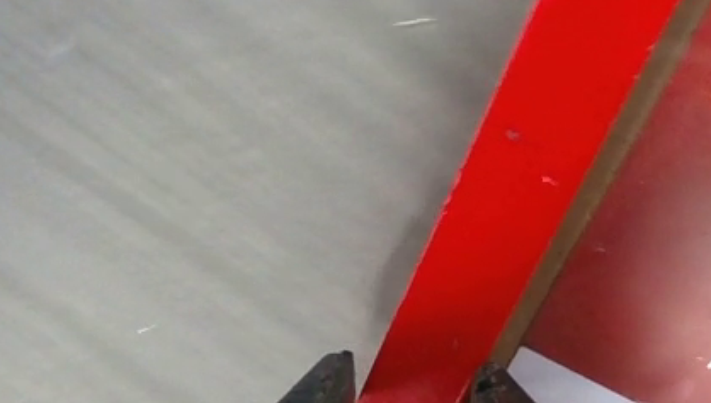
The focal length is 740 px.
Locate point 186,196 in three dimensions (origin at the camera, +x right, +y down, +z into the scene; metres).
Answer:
(-0.037, -0.001, 0.168)

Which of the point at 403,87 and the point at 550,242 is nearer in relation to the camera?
the point at 550,242

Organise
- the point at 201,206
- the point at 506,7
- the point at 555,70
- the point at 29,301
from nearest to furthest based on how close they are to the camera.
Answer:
the point at 555,70 < the point at 506,7 < the point at 201,206 < the point at 29,301

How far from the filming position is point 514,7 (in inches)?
5.36

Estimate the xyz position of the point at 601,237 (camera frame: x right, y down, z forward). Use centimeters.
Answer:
(4.8, 0.7, 14.1)

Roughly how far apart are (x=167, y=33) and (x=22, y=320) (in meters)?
0.087

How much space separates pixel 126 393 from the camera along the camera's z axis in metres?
0.191

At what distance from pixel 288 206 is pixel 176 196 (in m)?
0.026

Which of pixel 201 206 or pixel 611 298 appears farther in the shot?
pixel 201 206

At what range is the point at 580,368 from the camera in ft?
0.493

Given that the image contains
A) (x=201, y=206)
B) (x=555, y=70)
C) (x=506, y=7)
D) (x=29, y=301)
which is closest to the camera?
(x=555, y=70)

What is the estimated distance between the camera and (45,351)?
0.194 m

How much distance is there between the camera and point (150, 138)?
0.167 m

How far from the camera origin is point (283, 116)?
15.6 centimetres

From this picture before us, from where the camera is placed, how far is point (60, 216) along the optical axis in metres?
0.180

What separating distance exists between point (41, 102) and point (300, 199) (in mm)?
62

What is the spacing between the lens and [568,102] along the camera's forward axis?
117mm

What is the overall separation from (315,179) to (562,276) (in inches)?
2.17

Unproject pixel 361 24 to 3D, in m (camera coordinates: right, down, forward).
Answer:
(0.002, -0.033, 0.146)

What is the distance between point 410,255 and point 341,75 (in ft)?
0.130

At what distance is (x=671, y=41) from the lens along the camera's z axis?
126 mm

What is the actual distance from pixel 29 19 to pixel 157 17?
0.030 meters

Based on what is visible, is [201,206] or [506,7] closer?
[506,7]
